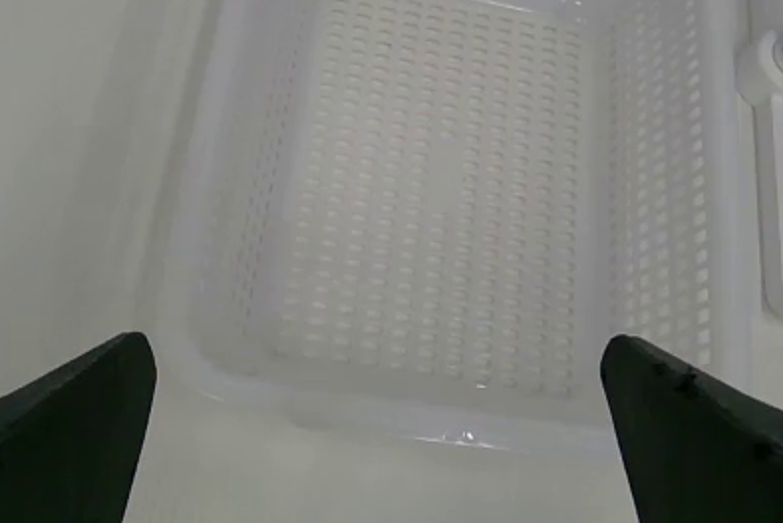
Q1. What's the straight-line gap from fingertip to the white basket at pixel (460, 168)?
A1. Roughly 34.1 cm

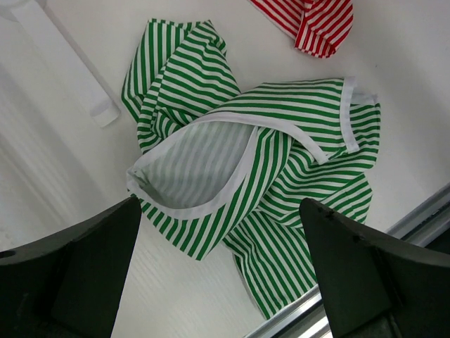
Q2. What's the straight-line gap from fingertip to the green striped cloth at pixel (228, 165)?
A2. Roughly 12.6 cm

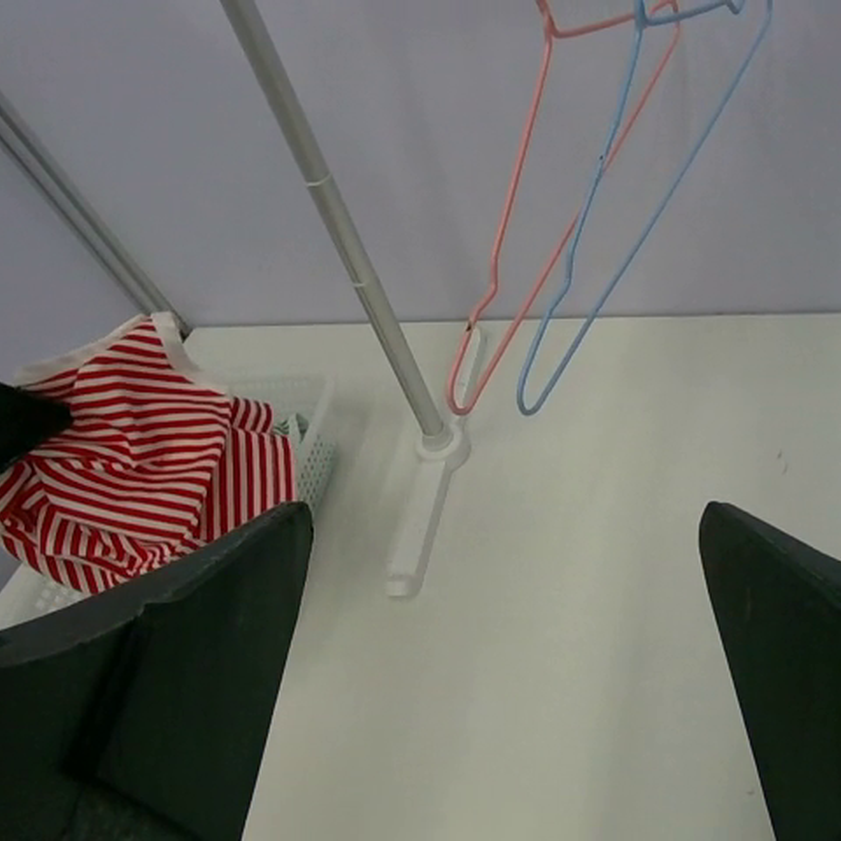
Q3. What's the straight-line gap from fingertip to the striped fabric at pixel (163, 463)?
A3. Roughly 38.4 cm

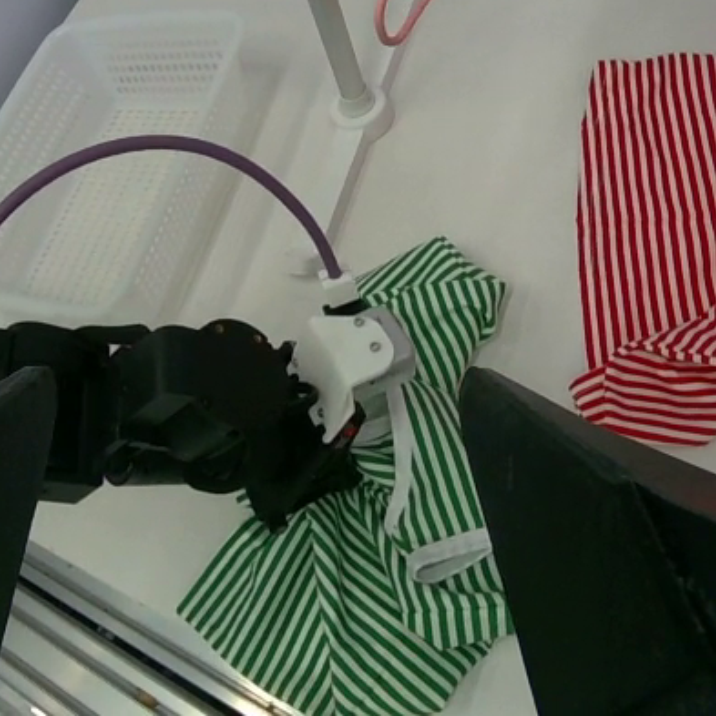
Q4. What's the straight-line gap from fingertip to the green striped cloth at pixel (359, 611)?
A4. Roughly 38.5 cm

